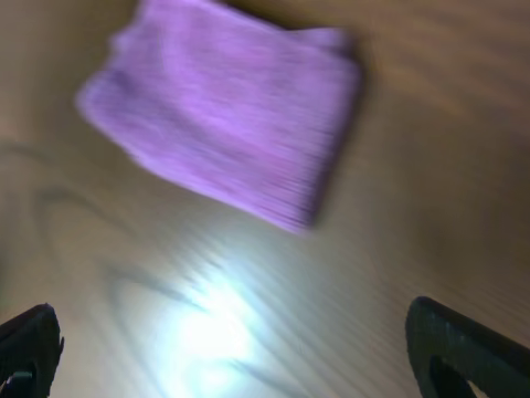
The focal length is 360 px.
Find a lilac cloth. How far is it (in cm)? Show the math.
Position in the image: (219, 95)
Edge pixels: (114, 56), (338, 139)
Apparent size = √((338 - 114)² + (139 - 56)²) = 239 px
Physical size ≈ 15.1 cm
Depth = focal length × physical size / apparent size = 360 × 15.1 / 239 = 22.7 cm
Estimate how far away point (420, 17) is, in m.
0.211
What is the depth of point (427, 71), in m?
0.206
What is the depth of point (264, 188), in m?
0.208
